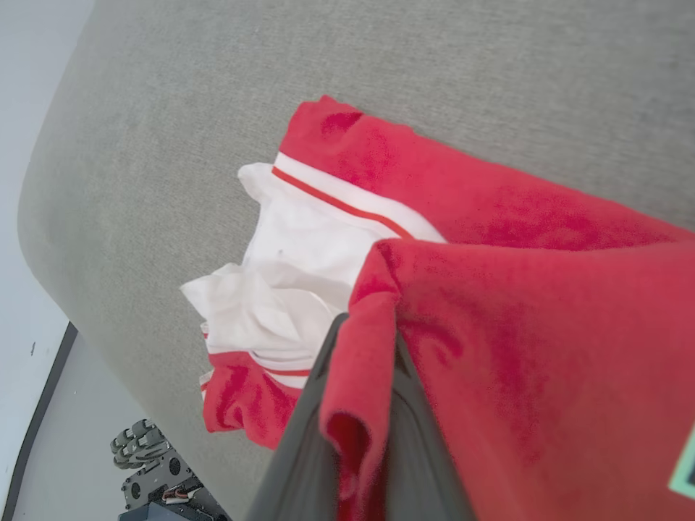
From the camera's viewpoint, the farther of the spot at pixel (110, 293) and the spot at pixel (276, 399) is the spot at pixel (110, 293).
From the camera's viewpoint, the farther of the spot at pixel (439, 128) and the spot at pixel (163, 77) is the spot at pixel (163, 77).
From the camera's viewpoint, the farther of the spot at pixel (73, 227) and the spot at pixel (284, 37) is the spot at pixel (73, 227).
